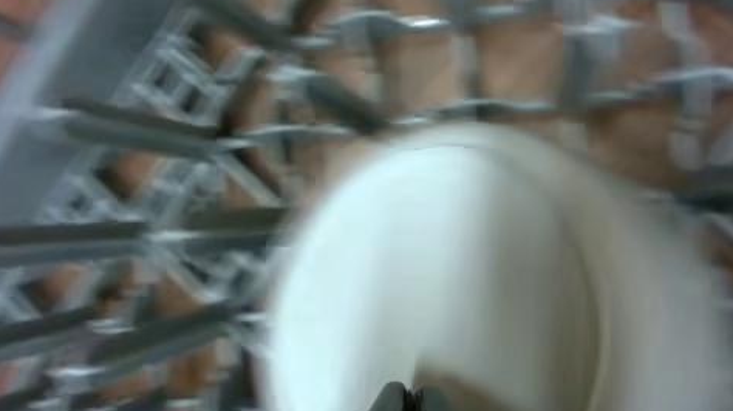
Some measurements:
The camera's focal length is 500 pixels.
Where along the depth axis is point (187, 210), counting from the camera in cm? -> 22.8
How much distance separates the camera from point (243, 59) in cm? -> 21.7
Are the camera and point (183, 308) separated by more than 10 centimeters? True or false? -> True.
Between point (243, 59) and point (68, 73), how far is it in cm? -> 6.4
